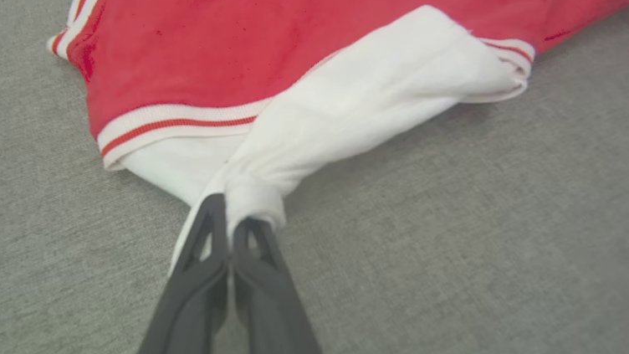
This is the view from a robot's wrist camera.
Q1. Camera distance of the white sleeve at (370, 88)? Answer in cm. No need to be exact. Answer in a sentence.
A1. In this image, the depth of the white sleeve at (370, 88) is roughly 15 centimetres.

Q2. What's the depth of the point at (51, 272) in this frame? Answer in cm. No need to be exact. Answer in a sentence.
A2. By my estimate, the point at (51, 272) is 14 centimetres from the camera.

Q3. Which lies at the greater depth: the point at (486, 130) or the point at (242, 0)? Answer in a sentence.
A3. Ranking the point at (486, 130) and the point at (242, 0) by depth, the farther comes out as the point at (242, 0).

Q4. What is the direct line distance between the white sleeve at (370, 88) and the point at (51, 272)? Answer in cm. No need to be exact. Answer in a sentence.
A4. The real-world distance between the white sleeve at (370, 88) and the point at (51, 272) is approximately 13 centimetres.

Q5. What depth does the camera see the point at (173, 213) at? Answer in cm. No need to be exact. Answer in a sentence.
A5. The estimated depth of the point at (173, 213) from the camera is 15 centimetres.

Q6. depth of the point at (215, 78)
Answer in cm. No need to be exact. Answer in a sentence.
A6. Seen from the camera, the point at (215, 78) lies at a depth of 18 centimetres.

